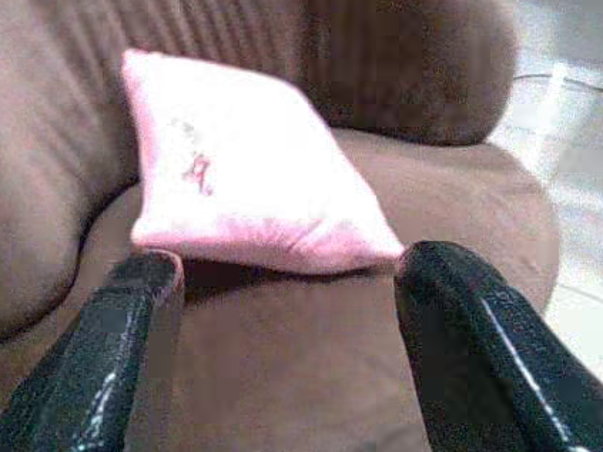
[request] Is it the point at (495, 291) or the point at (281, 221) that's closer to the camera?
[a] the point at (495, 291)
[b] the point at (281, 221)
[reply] a
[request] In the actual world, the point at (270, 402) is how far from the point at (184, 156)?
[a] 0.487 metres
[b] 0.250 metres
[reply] b
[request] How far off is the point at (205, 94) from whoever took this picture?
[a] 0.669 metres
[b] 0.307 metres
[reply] a
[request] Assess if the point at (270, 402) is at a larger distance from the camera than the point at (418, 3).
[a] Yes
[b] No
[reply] b
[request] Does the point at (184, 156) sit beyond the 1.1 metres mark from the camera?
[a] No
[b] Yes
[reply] a
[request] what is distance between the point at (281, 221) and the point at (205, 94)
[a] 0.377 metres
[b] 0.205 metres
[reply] b
